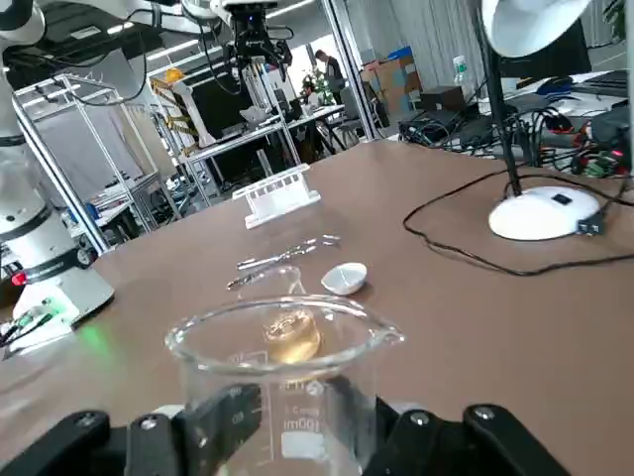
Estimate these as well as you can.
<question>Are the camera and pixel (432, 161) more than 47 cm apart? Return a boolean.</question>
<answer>True</answer>
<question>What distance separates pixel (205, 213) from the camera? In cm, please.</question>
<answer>144.1</answer>
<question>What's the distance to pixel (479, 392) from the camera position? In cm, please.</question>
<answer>33.5</answer>
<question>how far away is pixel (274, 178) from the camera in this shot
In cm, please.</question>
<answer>104.4</answer>
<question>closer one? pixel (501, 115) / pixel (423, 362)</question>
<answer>pixel (423, 362)</answer>
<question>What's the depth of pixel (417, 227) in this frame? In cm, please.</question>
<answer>68.0</answer>
